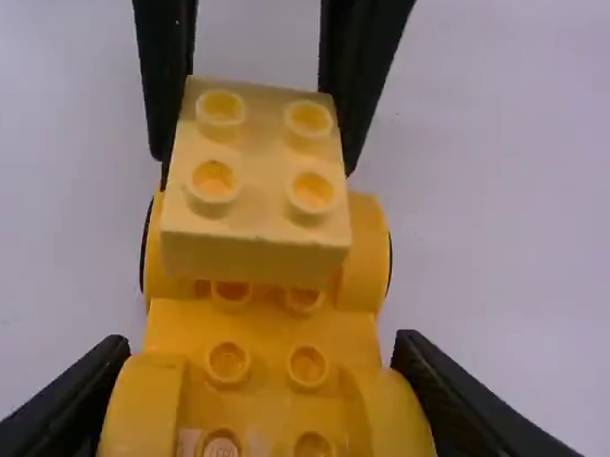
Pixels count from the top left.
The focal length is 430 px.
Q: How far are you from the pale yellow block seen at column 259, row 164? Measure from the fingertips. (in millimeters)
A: Approximately 45 millimeters.
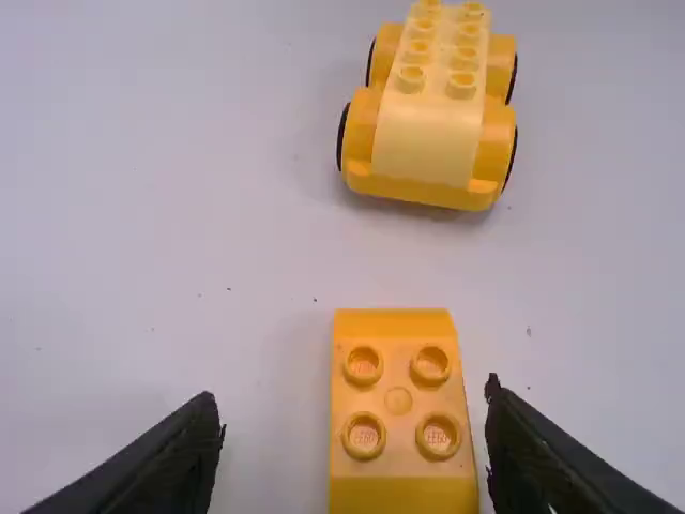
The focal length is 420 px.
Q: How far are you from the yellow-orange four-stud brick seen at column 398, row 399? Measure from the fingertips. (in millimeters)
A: Approximately 11 millimeters.
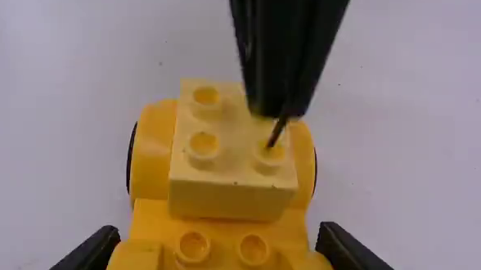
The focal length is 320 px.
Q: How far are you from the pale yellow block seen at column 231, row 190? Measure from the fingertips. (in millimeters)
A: Approximately 25 millimeters.
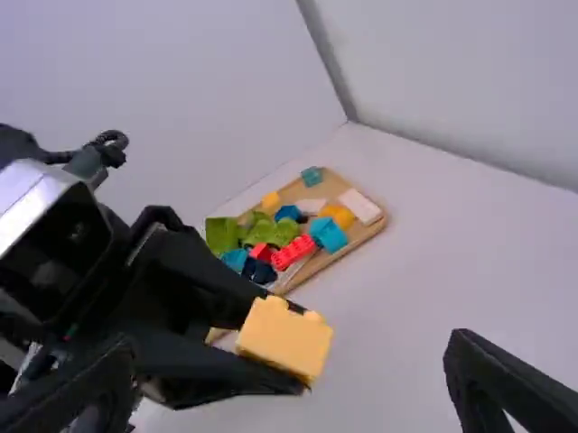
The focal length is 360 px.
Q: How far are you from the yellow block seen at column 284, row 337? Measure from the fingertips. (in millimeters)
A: Approximately 35 millimeters.
